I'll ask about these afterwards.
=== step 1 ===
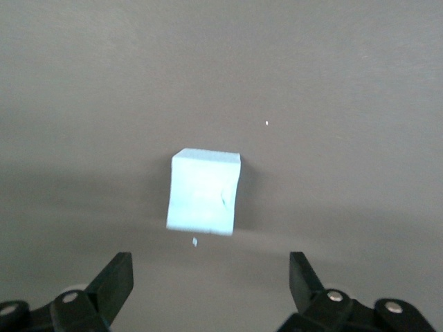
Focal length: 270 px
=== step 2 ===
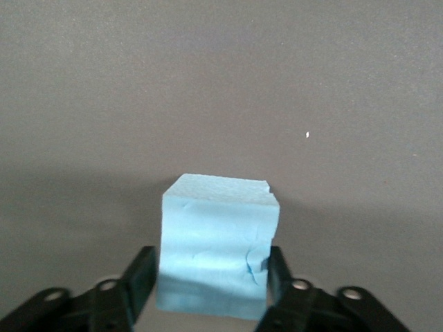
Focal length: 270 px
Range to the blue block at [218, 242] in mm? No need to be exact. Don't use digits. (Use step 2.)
One hundred thirty-six millimetres.
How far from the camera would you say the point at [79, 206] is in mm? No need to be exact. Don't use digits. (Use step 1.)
Two hundred ninety-five millimetres.
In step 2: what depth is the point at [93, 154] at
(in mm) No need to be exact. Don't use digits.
One hundred eighty-six millimetres.
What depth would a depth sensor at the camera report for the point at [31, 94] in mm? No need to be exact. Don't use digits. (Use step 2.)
One hundred eighty millimetres.
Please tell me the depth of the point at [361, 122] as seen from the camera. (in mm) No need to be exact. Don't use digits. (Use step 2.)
One hundred eighty millimetres.
